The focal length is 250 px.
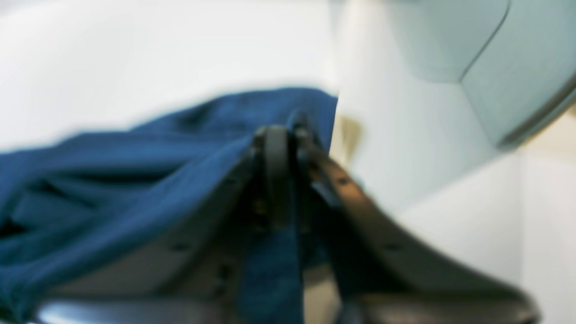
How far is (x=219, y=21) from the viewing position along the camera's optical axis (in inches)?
12.52

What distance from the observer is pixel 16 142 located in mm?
217

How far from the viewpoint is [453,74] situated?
29.5cm

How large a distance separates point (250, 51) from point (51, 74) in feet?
0.702

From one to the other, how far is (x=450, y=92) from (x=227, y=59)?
257 mm

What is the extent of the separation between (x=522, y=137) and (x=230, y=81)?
0.296 meters

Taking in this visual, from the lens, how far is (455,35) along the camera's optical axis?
302mm

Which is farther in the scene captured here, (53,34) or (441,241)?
(53,34)

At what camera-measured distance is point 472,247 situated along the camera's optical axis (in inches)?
7.52

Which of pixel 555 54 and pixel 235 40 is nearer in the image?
pixel 555 54

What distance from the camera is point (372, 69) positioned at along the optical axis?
291 mm

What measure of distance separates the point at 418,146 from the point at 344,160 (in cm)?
7.6

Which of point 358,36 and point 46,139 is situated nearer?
point 46,139

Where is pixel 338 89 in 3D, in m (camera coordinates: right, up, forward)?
(0.055, 0.080, 0.271)

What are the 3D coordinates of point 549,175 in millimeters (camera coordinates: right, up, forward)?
(245, -13, 228)

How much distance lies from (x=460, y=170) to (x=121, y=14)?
436mm

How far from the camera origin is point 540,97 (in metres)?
0.203

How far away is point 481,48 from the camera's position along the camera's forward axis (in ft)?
0.860

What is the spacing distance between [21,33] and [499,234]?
0.545m

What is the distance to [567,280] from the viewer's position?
0.182 m

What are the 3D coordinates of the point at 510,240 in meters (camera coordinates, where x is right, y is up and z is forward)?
(0.178, -0.063, 0.195)
